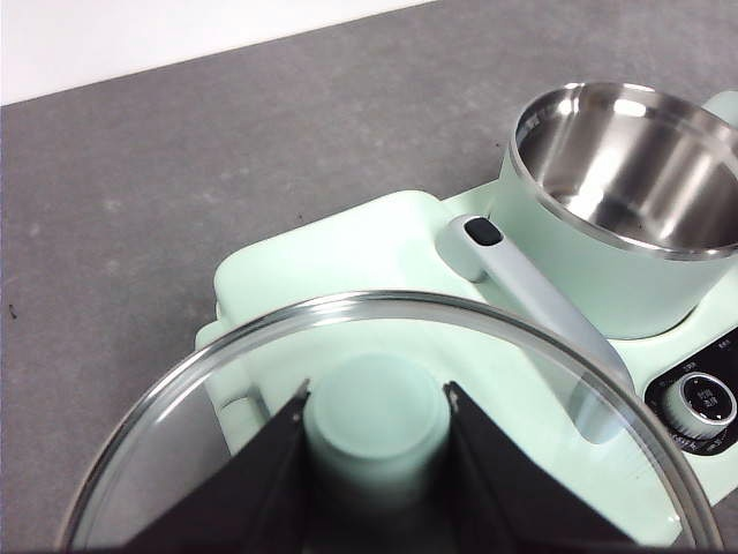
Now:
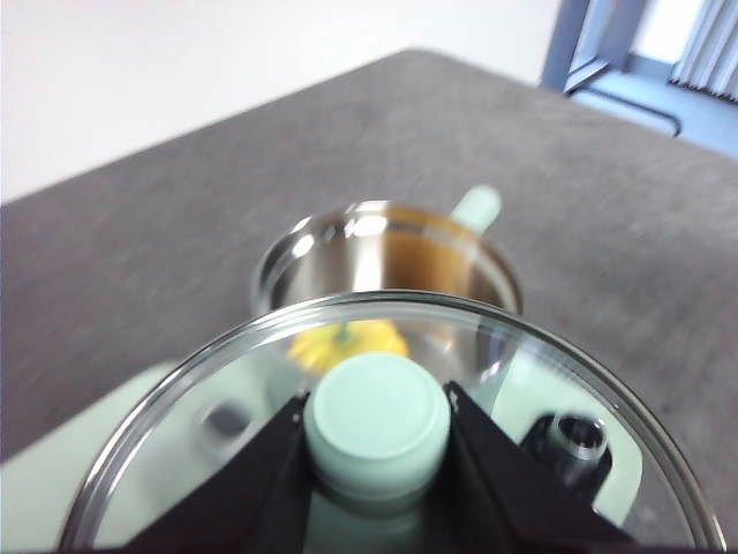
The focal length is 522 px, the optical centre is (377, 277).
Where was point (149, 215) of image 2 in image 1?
[381, 74]
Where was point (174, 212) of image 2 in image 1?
[403, 76]
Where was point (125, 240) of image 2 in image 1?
[359, 92]
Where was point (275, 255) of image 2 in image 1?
[538, 112]
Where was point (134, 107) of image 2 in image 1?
out of view
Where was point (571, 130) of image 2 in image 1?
out of view
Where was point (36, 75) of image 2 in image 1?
out of view
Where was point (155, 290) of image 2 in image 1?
[382, 140]
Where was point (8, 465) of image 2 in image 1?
[300, 232]
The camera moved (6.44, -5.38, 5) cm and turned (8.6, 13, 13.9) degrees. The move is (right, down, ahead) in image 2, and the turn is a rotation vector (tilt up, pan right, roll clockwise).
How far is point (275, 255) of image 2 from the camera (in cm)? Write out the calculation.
In image 1: (538, 112)
Lens distortion: small
Without the rotation = (538, 112) rotated by (-8.6, -13, -13.9) degrees = (381, 181)
Disparity in x = 381 - 275 = 106 px
Pixels from centre = 381 - 377 = 4 px
Depth = (focal length * move right - pixels from centre * move ahead) / disparity = (522 * 6.44 - 4 * 5) / 106 = (3361.68 - 20) / 106 = 3341.68 / 106 = 31.5 cm
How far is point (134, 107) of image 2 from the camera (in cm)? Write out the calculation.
In image 1: out of view, so can't triangulate
Depth ≈ 63.1 cm
